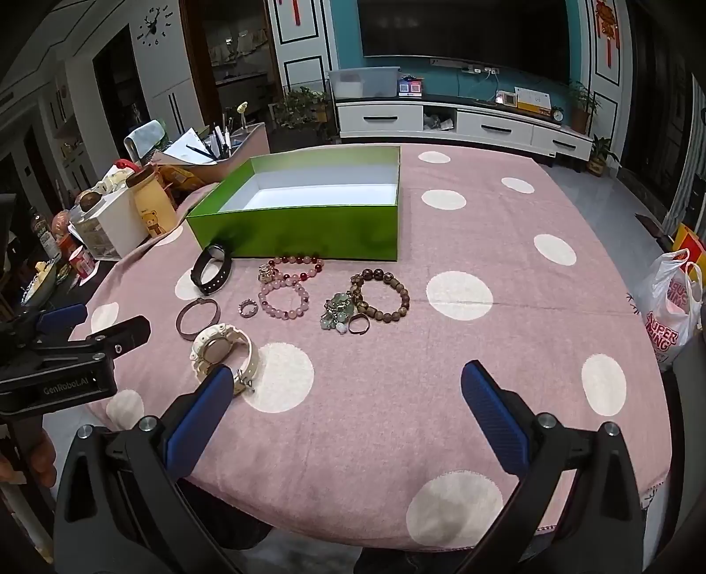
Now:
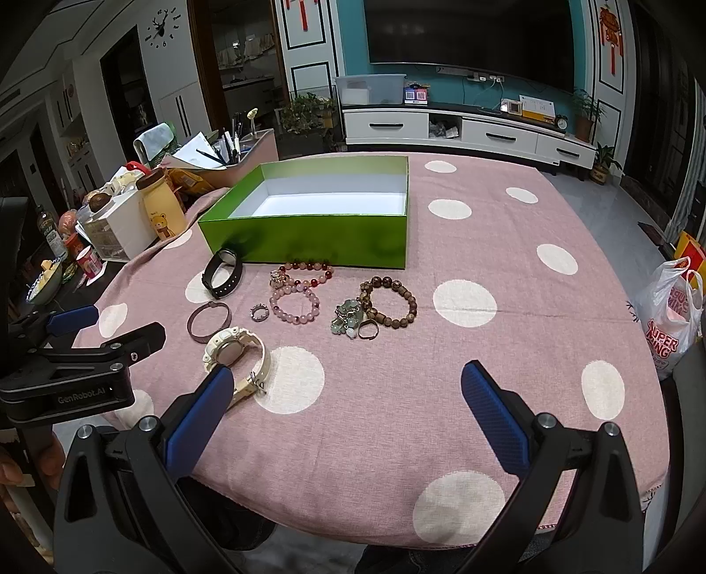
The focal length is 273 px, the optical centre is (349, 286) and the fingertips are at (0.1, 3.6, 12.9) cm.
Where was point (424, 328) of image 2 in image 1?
[417, 322]
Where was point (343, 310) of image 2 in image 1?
[333, 304]
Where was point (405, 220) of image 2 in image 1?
[396, 210]
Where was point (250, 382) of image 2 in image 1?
[237, 380]
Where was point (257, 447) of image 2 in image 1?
[245, 447]
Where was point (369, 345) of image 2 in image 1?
[360, 340]
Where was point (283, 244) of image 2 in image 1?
[273, 238]
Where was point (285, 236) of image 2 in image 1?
[274, 229]
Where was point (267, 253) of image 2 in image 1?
[256, 247]
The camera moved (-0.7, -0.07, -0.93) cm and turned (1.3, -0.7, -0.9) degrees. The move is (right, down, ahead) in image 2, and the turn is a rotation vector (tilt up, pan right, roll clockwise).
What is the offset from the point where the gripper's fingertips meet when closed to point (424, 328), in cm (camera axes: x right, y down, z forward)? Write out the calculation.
Match in image 1: (417, 322)
Lens distortion: small
With the camera's turn undone = (417, 322) rotated by (-1.3, 0.7, 0.9) degrees = (420, 330)
Parallax in x = 420 − 424 = -4 px, too small to triangulate
Estimated depth ≈ 25.7 cm
Right of the camera ≈ 7.3 cm
Down from the camera ≈ 4.1 cm
Offset = (right, down, depth) − fingertips = (7.3, 4.1, 25.7) − (0.1, 3.6, 12.9) = (7.2, 0.5, 12.8) cm
Between the fingers? no
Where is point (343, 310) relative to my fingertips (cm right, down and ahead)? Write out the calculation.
Match in image 1: (333, 304)
Lens distortion: small
With the camera's turn undone = (333, 304) rotated by (-1.3, 0.7, 0.9) degrees = (336, 310)
Parallax in x = 336 − 343 = -7 px, too small to triangulate
Estimated depth ≈ 27.2 cm
Right of the camera = (x − centre x) × depth ÷ focal length = (343 − 349) × 27.2 ÷ 273 = -0.6 cm
Down from the camera = (y − centre y) × depth ÷ focal length = (310 − 286) × 27.2 ÷ 273 = 2.4 cm
Offset = (right, down, depth) − fingertips = (-0.6, 2.4, 27.2) − (0.1, 3.6, 12.9) = (-0.7, -1.2, 14.3) cm
Between the fingers? no
